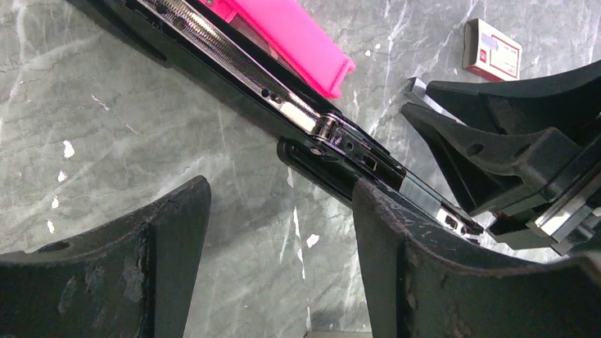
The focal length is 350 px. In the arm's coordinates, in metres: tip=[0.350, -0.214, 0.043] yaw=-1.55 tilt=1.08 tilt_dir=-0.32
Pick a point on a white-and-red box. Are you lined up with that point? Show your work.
White-and-red box: pixel (491, 56)
Where the gripper would land if lowered straight down: (244, 183)
Gap right in the picture ≈ 0.206 m
Gap up in the picture ≈ 0.103 m
Picture right, in the arm's axes = (cos(yaw), sin(yaw)) = (cos(-1.55), sin(-1.55)) = (0.021, -1.000)
Picture up, in the arm's axes = (-sin(yaw), cos(yaw)) = (1.000, 0.021)
Move = gap right × picture right + gap up × picture up = 0.206 × (0.021, -1.000) + 0.103 × (1.000, 0.021) = (0.107, -0.204) m
Goal = tip + move = (0.350, -0.214) + (0.107, -0.204) = (0.457, -0.418) m
Distance to move = √(0.107² + (-0.204)²) = 0.230 m
Lined up (within 0.02 m)? 0.230 ≥ 0.02, so no
